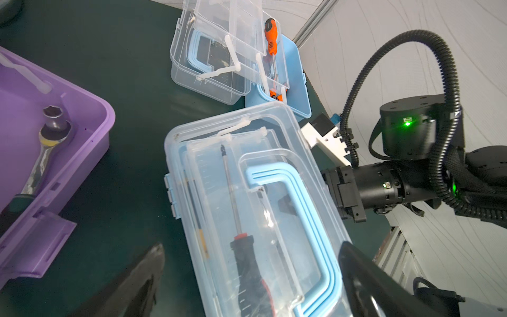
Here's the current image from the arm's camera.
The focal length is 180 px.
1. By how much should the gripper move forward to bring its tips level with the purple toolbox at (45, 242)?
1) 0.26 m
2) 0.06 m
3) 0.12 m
2)
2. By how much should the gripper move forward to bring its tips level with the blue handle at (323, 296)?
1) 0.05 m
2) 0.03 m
2)
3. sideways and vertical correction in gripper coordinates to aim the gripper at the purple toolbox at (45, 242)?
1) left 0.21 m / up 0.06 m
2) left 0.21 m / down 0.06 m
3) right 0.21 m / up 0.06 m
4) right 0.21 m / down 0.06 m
2)
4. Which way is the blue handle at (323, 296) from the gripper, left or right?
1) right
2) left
1)
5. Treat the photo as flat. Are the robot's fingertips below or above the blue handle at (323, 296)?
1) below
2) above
2)
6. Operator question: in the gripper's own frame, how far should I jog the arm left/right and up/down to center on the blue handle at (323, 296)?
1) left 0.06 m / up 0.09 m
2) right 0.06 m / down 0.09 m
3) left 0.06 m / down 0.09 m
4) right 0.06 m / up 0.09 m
2)
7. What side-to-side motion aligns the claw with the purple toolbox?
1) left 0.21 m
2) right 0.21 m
1)
